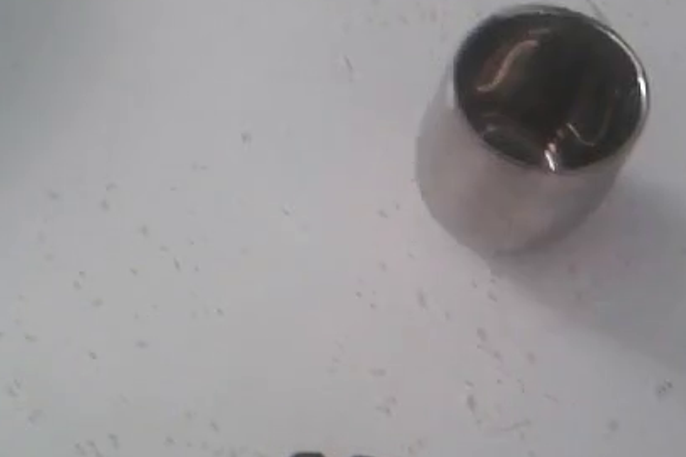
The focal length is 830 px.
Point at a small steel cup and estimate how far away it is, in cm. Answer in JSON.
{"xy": [538, 112], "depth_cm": 33.0}
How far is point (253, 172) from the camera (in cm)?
35.7
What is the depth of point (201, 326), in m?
0.330
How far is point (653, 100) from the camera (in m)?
0.379
